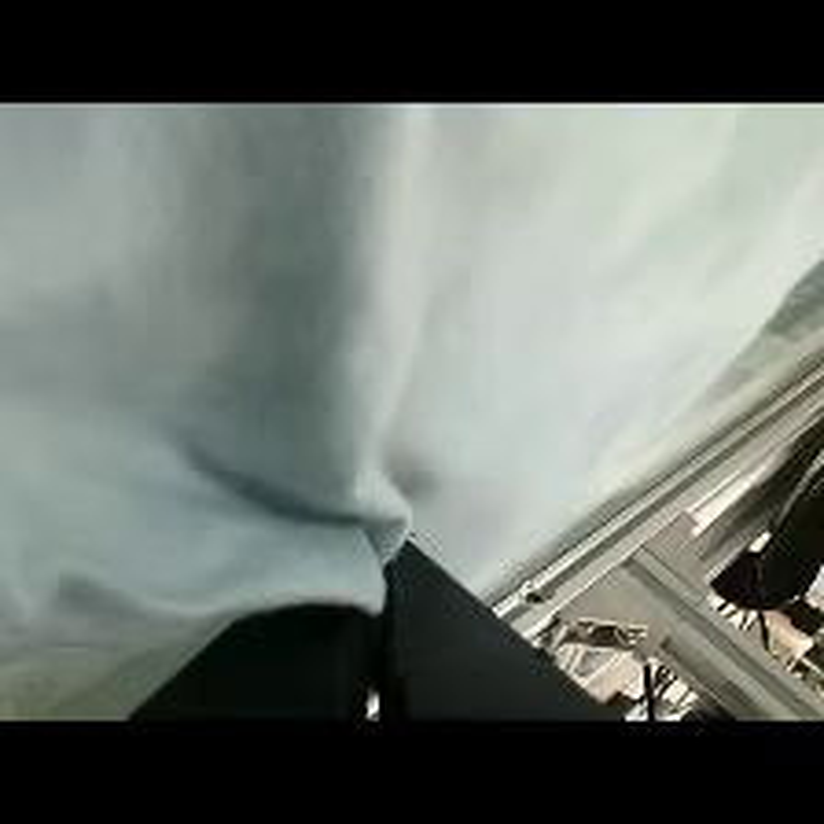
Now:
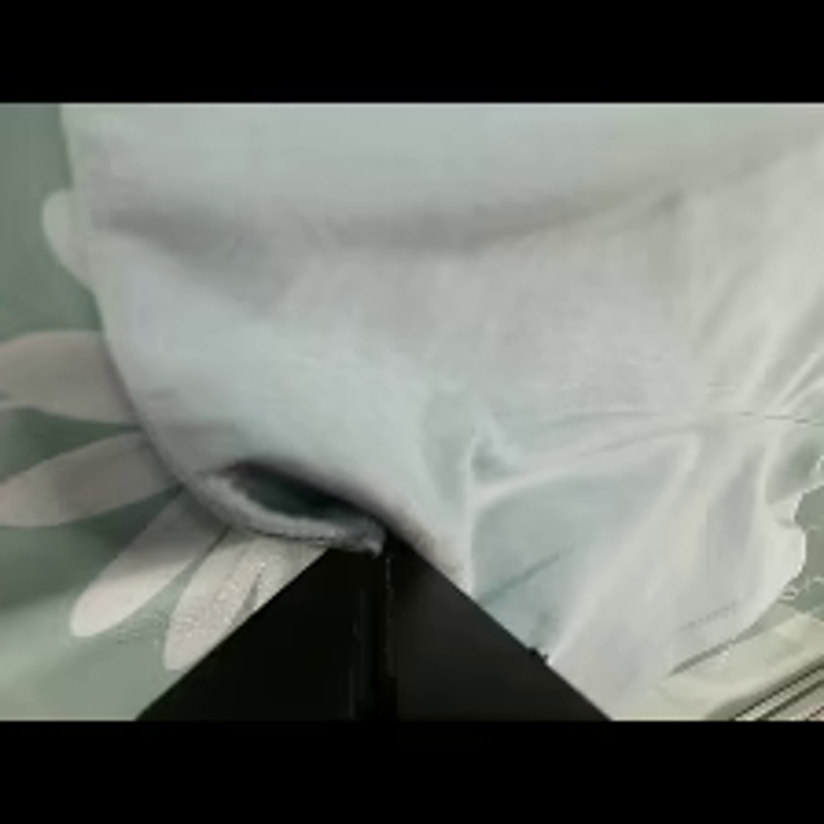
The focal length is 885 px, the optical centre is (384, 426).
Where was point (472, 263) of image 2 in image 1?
out of view
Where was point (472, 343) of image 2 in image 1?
out of view
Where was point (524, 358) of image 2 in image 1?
out of view
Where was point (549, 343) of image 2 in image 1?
out of view
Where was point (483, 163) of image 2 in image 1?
out of view
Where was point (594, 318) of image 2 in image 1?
out of view
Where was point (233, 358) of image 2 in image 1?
out of view
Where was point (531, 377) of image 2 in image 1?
out of view
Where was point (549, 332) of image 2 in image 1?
out of view
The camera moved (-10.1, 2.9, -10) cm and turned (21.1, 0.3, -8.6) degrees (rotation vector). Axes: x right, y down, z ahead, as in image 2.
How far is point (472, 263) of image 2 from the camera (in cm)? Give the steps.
In image 1: out of view, so can't triangulate
Estimated depth ≈ 15.0 cm
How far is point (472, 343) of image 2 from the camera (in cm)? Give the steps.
In image 1: out of view, so can't triangulate
Estimated depth ≈ 15.9 cm
